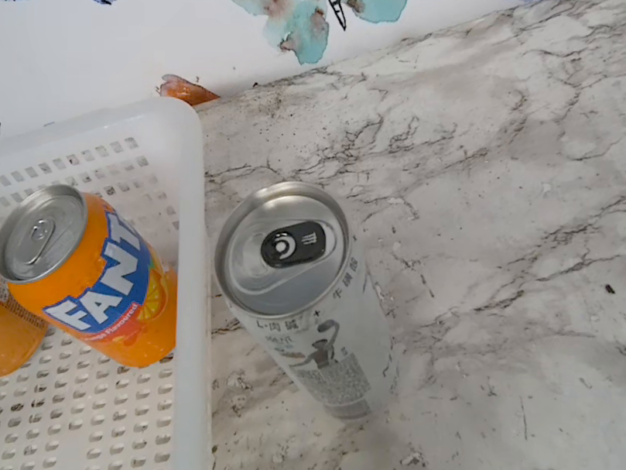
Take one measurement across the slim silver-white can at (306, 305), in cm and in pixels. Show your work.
Actual span ≈ 4.9 cm
Edges: (250, 332), (369, 275)
Span in the image = √((369 - 250)² + (332 - 275)²) = 132 px
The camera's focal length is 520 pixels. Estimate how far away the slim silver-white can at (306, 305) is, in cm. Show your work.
Depth = focal length · actual span / span in the image = 520 · 4.9 / 132 = 19.3 cm
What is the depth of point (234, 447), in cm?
30.6
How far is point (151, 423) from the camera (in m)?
0.322
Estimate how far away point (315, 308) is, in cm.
18.1
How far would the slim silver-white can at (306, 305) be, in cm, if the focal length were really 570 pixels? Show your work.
Depth = focal length · actual span / span in the image = 570 · 4.9 / 132 = 21.2 cm
